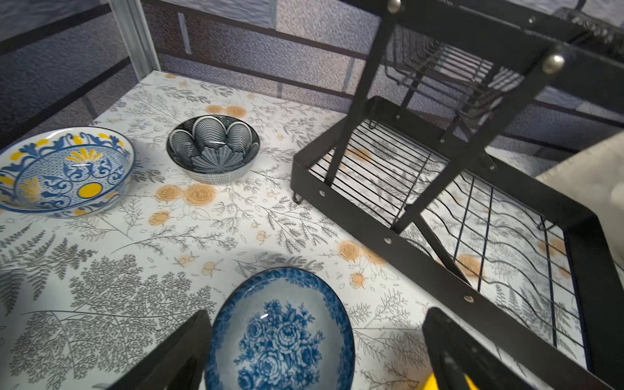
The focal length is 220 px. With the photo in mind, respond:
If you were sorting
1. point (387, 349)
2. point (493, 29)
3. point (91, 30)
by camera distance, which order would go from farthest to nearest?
point (91, 30) > point (387, 349) > point (493, 29)

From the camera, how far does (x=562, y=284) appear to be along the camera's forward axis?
335mm

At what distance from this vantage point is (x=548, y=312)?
0.992ft

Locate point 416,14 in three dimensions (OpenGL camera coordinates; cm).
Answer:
(6.3, 10.5, -13.7)

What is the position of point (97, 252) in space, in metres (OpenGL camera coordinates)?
(-0.238, -0.060, -0.239)

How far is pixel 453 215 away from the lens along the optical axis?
37.8cm

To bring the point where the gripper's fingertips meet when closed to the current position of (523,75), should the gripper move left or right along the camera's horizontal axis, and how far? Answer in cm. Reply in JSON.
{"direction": "right", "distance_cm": 11.8}

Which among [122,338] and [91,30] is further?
[91,30]

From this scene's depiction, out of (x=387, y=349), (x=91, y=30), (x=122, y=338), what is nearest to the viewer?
(x=122, y=338)

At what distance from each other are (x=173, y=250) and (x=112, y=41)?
43.4 centimetres

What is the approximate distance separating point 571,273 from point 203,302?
536 millimetres

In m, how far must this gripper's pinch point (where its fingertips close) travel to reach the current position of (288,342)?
0.152

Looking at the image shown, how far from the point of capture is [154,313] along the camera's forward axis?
0.217m

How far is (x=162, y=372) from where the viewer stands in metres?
0.071

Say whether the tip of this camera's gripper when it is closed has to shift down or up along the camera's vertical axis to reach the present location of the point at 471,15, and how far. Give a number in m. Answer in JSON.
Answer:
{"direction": "up", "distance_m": 0.143}

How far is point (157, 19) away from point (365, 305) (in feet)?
1.983

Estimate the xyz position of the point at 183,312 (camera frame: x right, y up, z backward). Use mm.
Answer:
(-133, -113, -222)

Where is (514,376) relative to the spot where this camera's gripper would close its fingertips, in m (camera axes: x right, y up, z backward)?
(0.053, 0.005, 0.037)

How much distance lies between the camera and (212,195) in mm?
312

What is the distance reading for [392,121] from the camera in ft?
1.455

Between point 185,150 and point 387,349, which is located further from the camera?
point 185,150

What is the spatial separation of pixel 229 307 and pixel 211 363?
37 mm

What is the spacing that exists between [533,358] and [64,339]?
45.2 centimetres

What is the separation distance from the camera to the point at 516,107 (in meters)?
0.131

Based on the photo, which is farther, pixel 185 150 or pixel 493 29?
pixel 185 150

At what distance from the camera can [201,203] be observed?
0.300 meters

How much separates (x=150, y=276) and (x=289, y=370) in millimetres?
171
